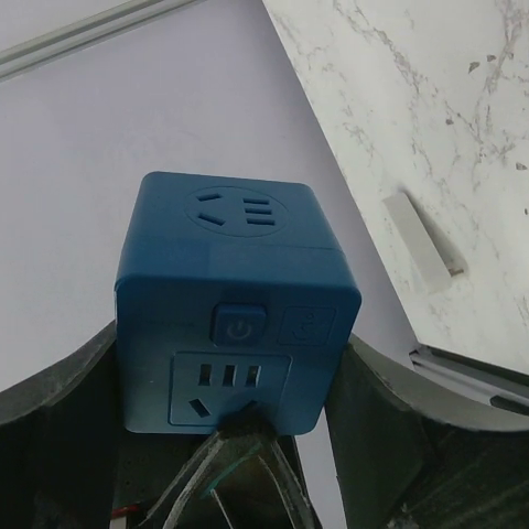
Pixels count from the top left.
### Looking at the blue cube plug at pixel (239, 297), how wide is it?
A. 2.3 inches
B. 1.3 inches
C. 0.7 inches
A

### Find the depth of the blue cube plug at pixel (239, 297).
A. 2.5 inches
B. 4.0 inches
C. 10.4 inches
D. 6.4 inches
B

